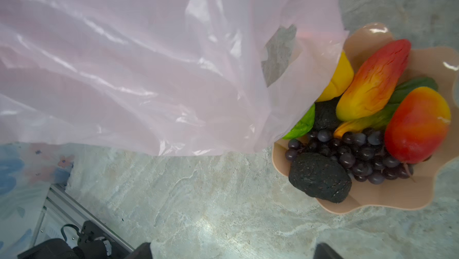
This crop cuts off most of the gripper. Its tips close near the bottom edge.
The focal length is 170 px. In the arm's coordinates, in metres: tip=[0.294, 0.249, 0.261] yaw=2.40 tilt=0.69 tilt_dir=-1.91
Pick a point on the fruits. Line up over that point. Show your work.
Fruits: pixel (374, 85)
Going straight down, the gripper lands at: (277, 203)
Offset right in the image: about 0.133 m
Offset up in the image: about 0.150 m
Image right, in the arm's axes = (cos(yaw), sin(yaw)) = (cos(2.40), sin(2.40)) = (-0.737, 0.675)
Image up, in the arm's axes = (-sin(yaw), cos(yaw)) = (-0.675, -0.737)
Move = offset right * image right + offset up * image up = 0.133 * (-0.737, 0.675) + 0.150 * (-0.675, -0.737) = (-0.199, -0.021) m
New position = tip + move = (0.294, 0.249) + (-0.199, -0.021) = (0.095, 0.228) m
Length of the move = sqrt((-0.199)^2 + (-0.021)^2) = 0.200 m
Lined up before moving (within 0.02 m)? 0.200 >= 0.02, so no
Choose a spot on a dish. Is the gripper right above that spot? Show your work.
Dish: pixel (374, 202)
Going straight down, the gripper lands at: (277, 203)
Offset right in the image: about 0.137 m
Offset up in the image: about 0.013 m
Image right, in the arm's axes = (cos(yaw), sin(yaw)) = (cos(2.40), sin(2.40)) = (-0.737, 0.675)
Image up, in the arm's axes = (-sin(yaw), cos(yaw)) = (-0.675, -0.737)
Move = offset right * image right + offset up * image up = 0.137 * (-0.737, 0.675) + 0.013 * (-0.675, -0.737) = (-0.110, 0.083) m
New position = tip + move = (0.294, 0.249) + (-0.110, 0.083) = (0.184, 0.332) m
Length of the move = sqrt((-0.110)^2 + 0.083^2) = 0.138 m
Lined up (within 0.02 m)? 0.138 >= 0.02, so no
